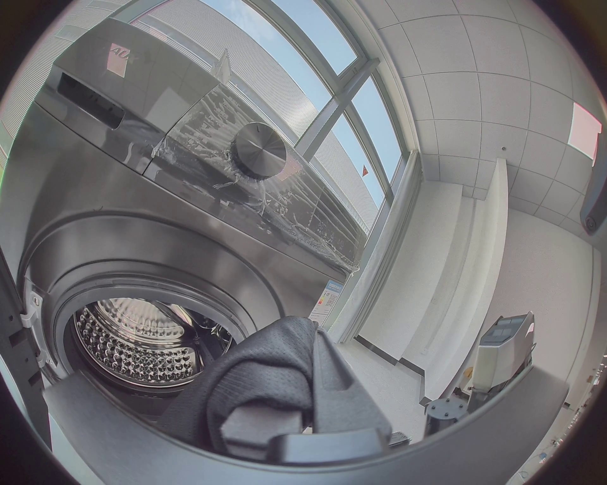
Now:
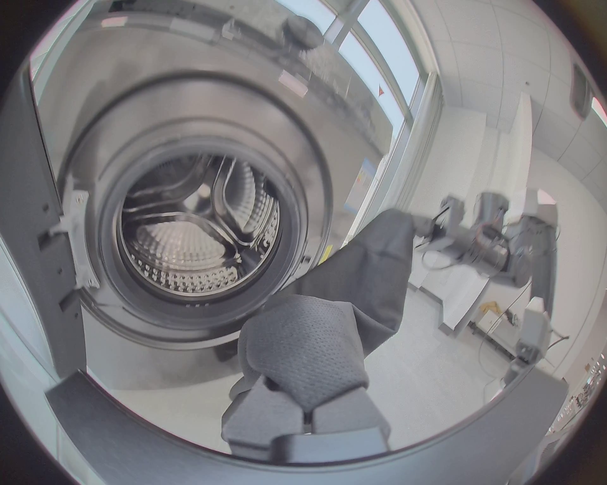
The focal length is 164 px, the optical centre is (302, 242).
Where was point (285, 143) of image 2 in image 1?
[230, 284]
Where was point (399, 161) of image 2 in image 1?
[378, 237]
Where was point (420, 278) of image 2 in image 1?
[400, 349]
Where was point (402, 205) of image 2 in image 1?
[380, 279]
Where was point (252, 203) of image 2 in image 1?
hidden
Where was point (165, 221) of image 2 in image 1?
[126, 295]
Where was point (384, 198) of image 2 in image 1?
[362, 273]
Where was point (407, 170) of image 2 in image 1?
[386, 246]
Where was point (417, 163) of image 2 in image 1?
[395, 239]
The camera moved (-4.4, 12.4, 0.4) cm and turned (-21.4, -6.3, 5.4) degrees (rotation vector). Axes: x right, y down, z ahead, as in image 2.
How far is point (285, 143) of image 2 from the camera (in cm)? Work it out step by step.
In image 1: (230, 284)
Lens distortion: too large to triangulate
Depth ~ 20.9 cm
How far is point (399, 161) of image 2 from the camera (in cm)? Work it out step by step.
In image 1: (378, 237)
Lens distortion: too large to triangulate
Depth ~ 165.3 cm
